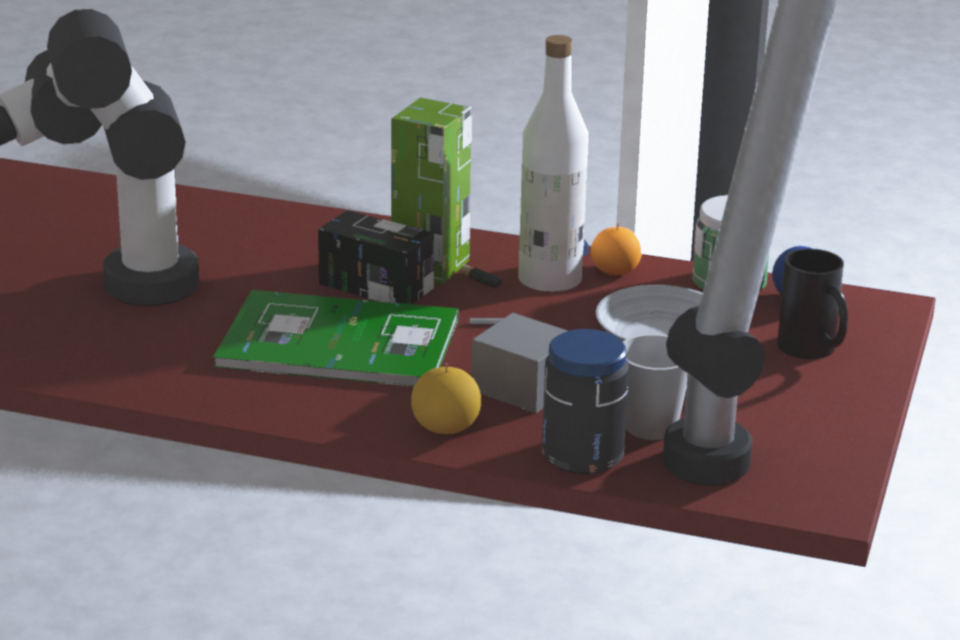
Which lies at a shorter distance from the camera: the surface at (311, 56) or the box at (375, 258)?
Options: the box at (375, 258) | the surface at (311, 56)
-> the box at (375, 258)
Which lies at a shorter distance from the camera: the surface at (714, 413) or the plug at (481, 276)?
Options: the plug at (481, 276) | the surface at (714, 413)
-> the surface at (714, 413)
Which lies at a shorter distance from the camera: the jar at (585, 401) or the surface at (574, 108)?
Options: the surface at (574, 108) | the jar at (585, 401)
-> the jar at (585, 401)
